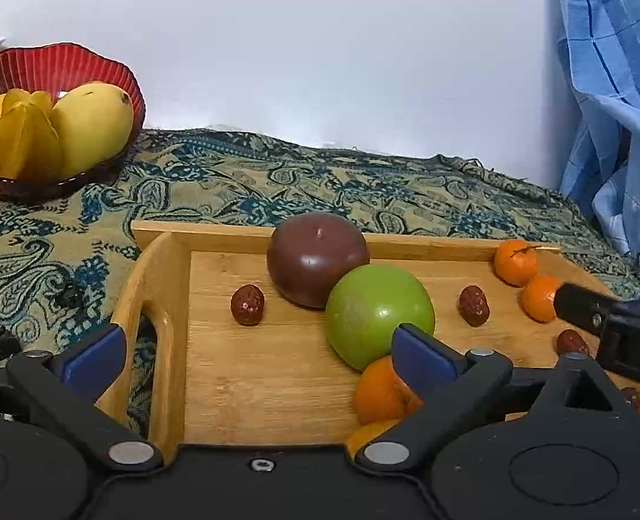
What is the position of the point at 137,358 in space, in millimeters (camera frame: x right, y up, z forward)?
(-98, -56, 219)

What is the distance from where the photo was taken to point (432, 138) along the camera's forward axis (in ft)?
2.246

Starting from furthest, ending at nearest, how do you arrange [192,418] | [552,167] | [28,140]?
[552,167] > [28,140] > [192,418]

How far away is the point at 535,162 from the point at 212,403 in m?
0.770

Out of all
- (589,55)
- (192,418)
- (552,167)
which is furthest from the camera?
(552,167)

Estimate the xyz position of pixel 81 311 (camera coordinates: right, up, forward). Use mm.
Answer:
(-141, -34, 232)

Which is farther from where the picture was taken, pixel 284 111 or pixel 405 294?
pixel 284 111

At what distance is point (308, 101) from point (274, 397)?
499 mm

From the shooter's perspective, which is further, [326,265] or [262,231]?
[262,231]

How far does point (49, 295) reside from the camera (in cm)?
23.4

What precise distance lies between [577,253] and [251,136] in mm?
415

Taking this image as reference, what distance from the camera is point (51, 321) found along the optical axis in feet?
0.725

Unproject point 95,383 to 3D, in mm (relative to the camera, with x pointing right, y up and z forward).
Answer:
(-63, -37, 110)

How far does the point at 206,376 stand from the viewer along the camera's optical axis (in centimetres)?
21.5

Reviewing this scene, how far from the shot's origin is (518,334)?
0.292 m

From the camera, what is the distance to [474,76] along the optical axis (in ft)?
2.086

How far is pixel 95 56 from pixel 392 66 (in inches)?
16.53

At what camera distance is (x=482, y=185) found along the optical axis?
571 millimetres

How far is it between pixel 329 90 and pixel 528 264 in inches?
16.11

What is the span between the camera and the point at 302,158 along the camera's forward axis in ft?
1.694

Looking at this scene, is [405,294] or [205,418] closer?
[205,418]

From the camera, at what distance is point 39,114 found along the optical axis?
0.893ft

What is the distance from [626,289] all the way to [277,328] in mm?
412
